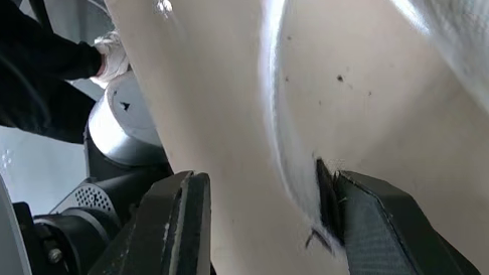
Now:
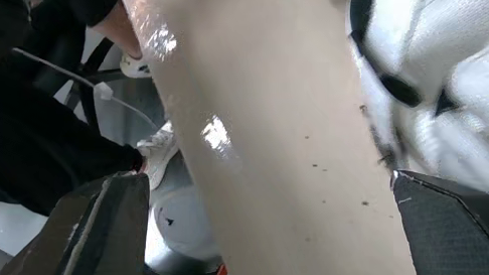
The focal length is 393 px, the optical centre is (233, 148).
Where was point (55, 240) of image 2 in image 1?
on the gripper
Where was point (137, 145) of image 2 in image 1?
[94, 42]
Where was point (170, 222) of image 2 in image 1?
[126, 106]
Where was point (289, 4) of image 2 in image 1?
out of view
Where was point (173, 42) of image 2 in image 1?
out of view
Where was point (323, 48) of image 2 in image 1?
out of view
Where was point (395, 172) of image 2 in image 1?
on the gripper
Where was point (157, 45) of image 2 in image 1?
out of view
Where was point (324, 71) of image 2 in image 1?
out of view
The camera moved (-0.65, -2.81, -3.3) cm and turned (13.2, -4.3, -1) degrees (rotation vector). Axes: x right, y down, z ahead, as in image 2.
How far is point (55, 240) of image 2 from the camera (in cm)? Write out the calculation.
Same point in image 1: it moves with the camera, so can't triangulate
Depth by eye ≈ 6.6 cm
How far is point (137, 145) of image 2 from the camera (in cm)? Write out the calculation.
Same point in image 1: (94, 42)
Lens distortion: small
Without the rotation = (94, 42) rotated by (-13.2, 4.3, 1) degrees = (132, 134)
Shift in y = 134 − 145 = -11 px
Pixels from centre = 134 − 148 = -14 px
Depth = (focal length × move down − pixels from centre × move ahead) / shift = (393 × (-2.81) − (-14) × (-3.3)) / (-11) = (-1104.33 − 46.2) / (-11) = -1150.53 / (-11) = 104.6 cm
